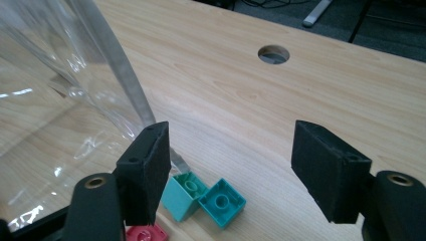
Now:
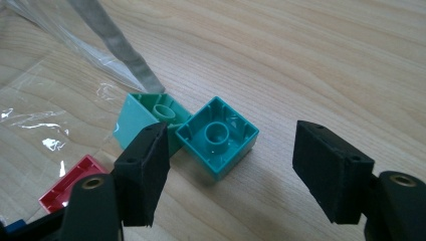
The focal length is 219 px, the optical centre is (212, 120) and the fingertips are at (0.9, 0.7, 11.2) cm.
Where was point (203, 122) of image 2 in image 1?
[214, 193]
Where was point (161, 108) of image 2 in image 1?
[189, 184]
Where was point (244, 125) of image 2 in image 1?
[237, 197]
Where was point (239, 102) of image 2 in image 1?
[237, 177]
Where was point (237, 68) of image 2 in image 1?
[236, 152]
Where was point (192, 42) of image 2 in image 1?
[206, 132]
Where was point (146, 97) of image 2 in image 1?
[180, 177]
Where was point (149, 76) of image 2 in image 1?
[181, 163]
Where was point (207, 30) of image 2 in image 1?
[216, 123]
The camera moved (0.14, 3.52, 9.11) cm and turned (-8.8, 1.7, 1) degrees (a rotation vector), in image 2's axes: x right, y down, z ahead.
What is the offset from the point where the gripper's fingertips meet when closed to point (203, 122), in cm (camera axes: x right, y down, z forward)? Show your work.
Match in image 1: (214, 193)
Lens distortion: small
Corrected for the turn = (214, 193) rotated by (8.8, -1.7, -1) degrees = (208, 157)
Disparity in y = 157 - 122 = 35 px
Pixels from centre = 157 - 120 = 37 px
Depth = (focal length × move down - pixels from centre × move ahead) / disparity = (219 × 3.52 - 37 × 9.11) / 35 = (770.88 - 337.07) / 35 = 433.81 / 35 = 12.4 cm
Right of the camera = (x - centre x) × depth / focal length = (203 - 212) × 12.4 / 219 = -0.5 cm
Down from the camera = (y - centre y) × depth / focal length = (122 - 120) × 12.4 / 219 = 0.1 cm
From the fingertips = (right, down, depth) - fingertips = (-0.5, 0.1, 12.4) - (0.9, 0.7, 11.2) = (-1.4, -0.6, 1.2) cm
Between the fingers? maybe
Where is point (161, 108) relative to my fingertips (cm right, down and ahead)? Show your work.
Match in image 1: (189, 184)
Lens distortion: small
Corrected for the turn = (189, 184) rotated by (8.8, -1.7, -1) degrees = (184, 149)
Disparity in y = 149 - 108 = 41 px
Pixels from centre = 149 - 120 = 29 px
Depth = (focal length × move down - pixels from centre × move ahead) / disparity = (219 × 3.52 - 29 × 9.11) / 41 = (770.88 - 264.19) / 41 = 506.69 / 41 = 12.4 cm
Right of the camera = (x - centre x) × depth / focal length = (161 - 212) × 12.4 / 219 = -2.9 cm
Down from the camera = (y - centre y) × depth / focal length = (108 - 120) × 12.4 / 219 = -0.7 cm
From the fingertips = (right, down, depth) - fingertips = (-2.9, -0.7, 12.4) - (0.9, 0.7, 11.2) = (-3.8, -1.4, 1.2) cm
Between the fingers? no
